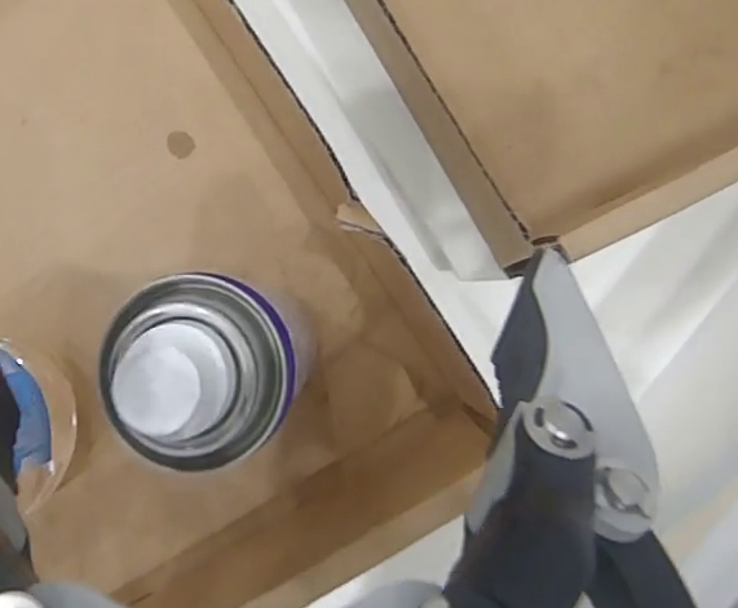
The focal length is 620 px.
- the surface at <146, 18> distance to camera: 0.221 meters
- the surface at <688, 315> camera depth: 0.228 meters
- the surface at <387, 183> depth estimate: 0.227 meters
